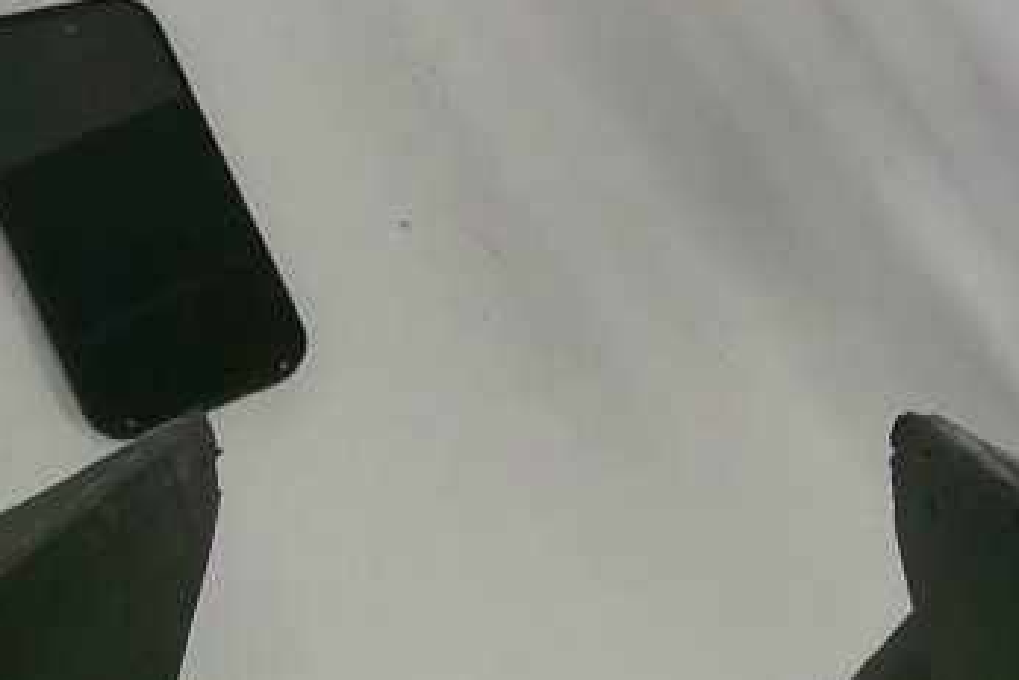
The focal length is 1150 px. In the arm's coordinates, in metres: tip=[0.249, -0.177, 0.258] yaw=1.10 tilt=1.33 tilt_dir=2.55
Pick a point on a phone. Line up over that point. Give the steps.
Phone: pixel (151, 275)
Where the gripper would land: (209, 659)
Error right in the picture ≈ -0.035 m
Error up in the picture ≈ 0.118 m
Picture right, in the arm's axes = (cos(yaw), sin(yaw)) = (cos(1.10), sin(1.10)) = (0.454, 0.891)
Picture up, in the arm's axes = (-sin(yaw), cos(yaw)) = (-0.891, 0.454)
Move = error right × picture right + error up × picture up = -0.035 × (0.454, 0.891) + 0.118 × (-0.891, 0.454) = (-0.121, 0.022) m
New position = tip + move = (0.249, -0.177) + (-0.121, 0.022) = (0.128, -0.155) m
Distance to move = √((-0.121)² + 0.022²) = 0.123 m
Lined up to begin with (within 0.02 m)? 0.123 ≥ 0.02, so no
